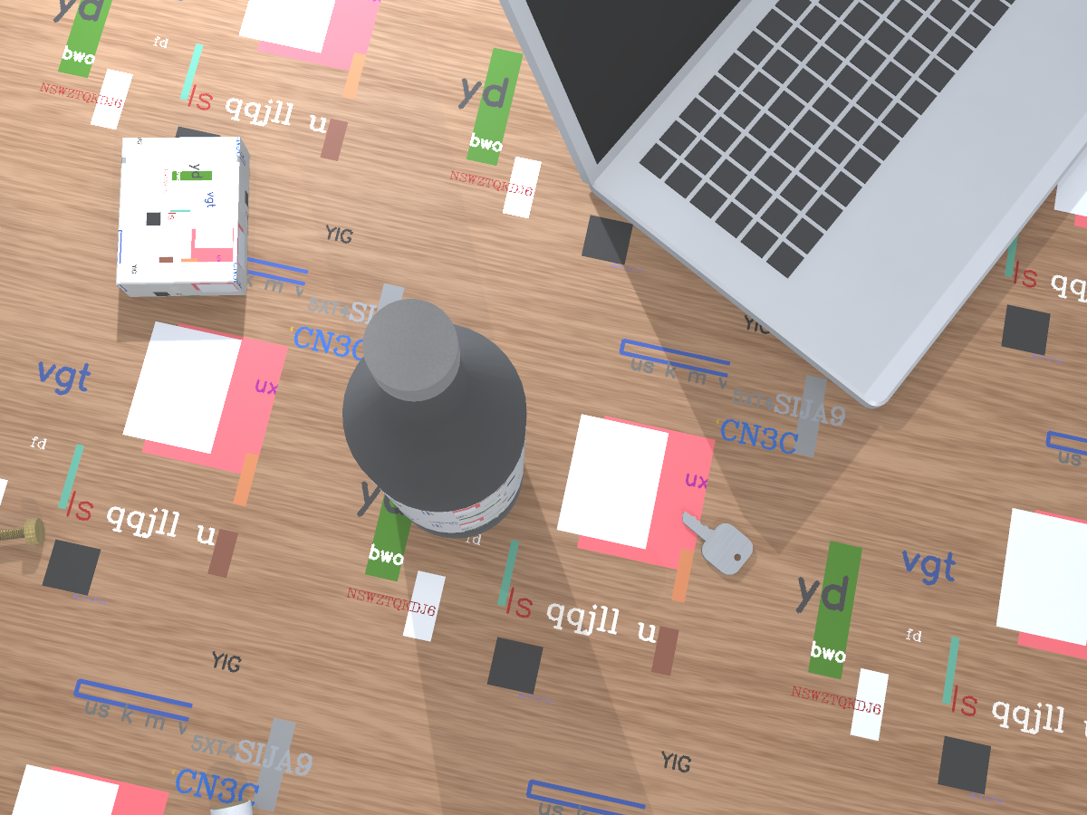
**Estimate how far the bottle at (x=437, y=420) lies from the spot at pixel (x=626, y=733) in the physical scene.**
Roughly 29.3 cm.

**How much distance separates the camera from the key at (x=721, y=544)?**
Roughly 65.4 cm.

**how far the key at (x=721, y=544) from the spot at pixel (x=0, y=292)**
Roughly 44.1 cm.

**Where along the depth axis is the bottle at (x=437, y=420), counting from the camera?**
Roughly 41.6 cm.

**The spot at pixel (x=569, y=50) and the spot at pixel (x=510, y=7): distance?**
Roughly 5.4 cm.

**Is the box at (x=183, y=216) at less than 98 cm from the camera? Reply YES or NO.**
YES.

